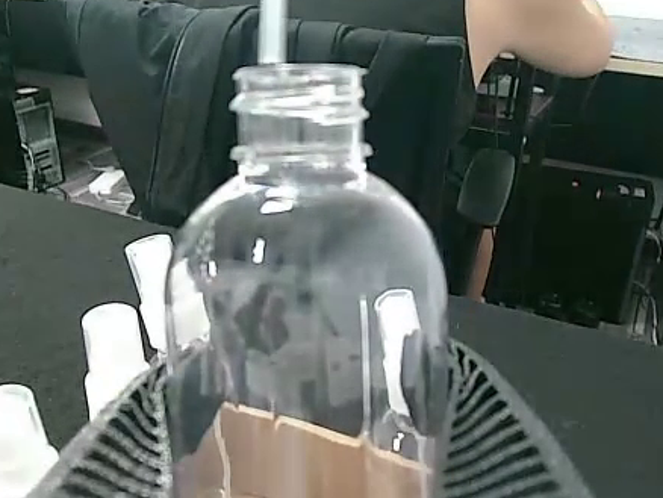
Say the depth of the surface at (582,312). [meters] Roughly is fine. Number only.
1.66
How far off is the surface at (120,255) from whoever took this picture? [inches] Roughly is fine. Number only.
20
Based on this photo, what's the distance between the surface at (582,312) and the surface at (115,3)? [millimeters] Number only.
1325
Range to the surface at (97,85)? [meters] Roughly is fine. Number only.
0.75
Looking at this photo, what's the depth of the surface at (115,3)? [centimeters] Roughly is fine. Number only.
71
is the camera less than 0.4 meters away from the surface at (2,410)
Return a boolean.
True
